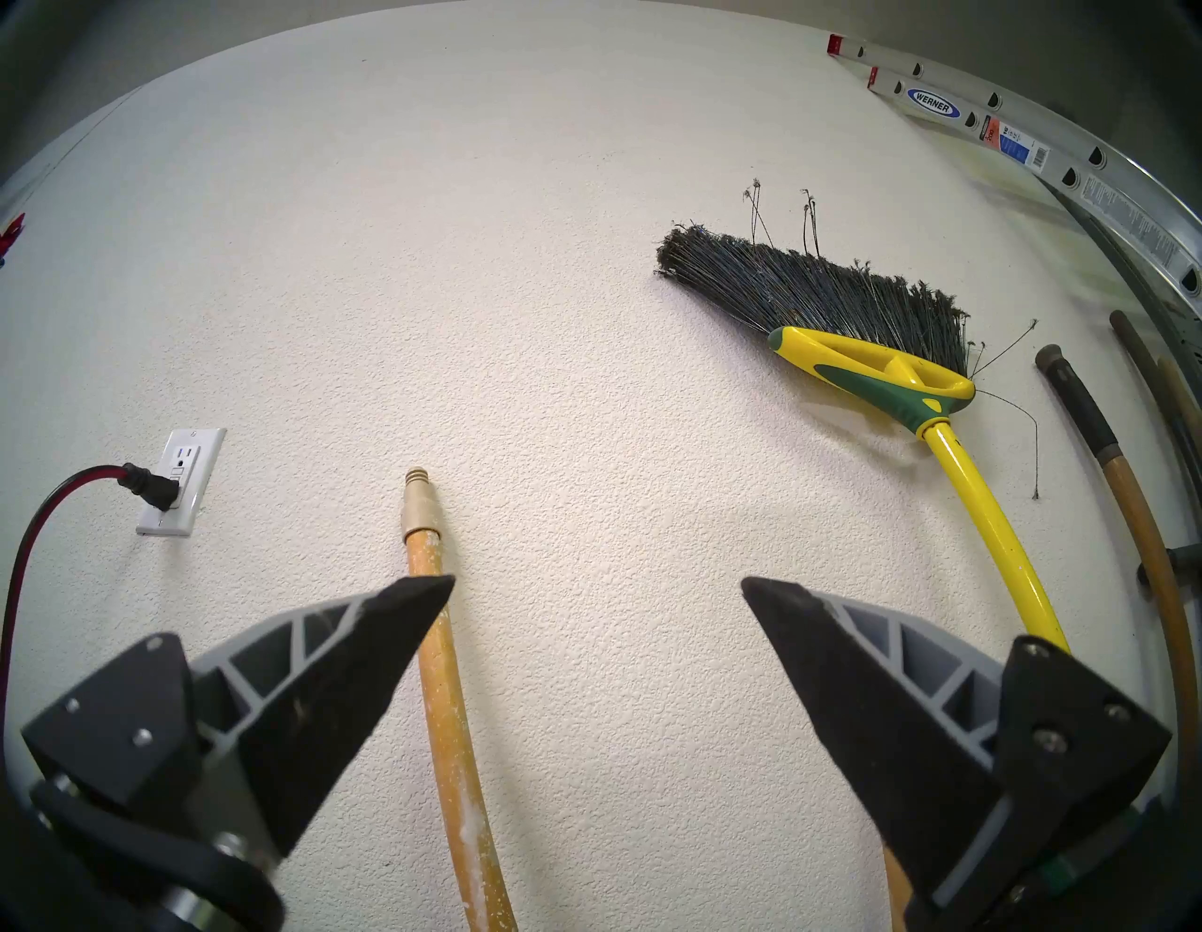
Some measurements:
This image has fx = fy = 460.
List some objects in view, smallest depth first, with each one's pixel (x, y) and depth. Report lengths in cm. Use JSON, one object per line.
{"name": "wooden pole", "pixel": [485, 900], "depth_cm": 19.3}
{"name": "white electrical outlet", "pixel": [188, 456], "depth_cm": 39.1}

